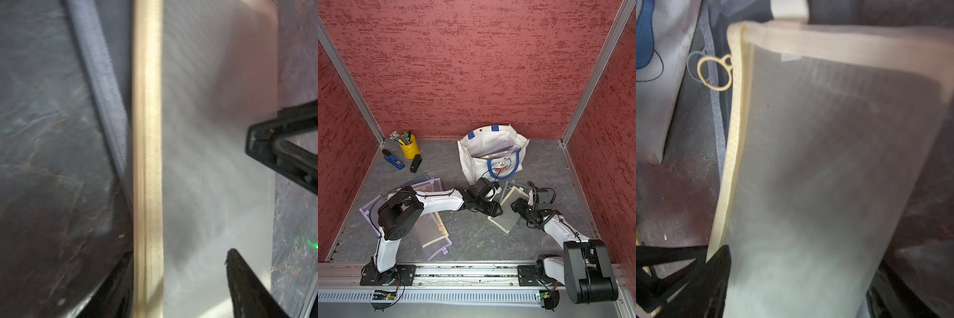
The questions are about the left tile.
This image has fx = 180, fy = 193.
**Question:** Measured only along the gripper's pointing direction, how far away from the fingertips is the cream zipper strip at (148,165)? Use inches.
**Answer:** 0.8 inches or so.

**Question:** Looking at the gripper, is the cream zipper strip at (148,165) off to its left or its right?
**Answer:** For the cream zipper strip at (148,165), it's left.

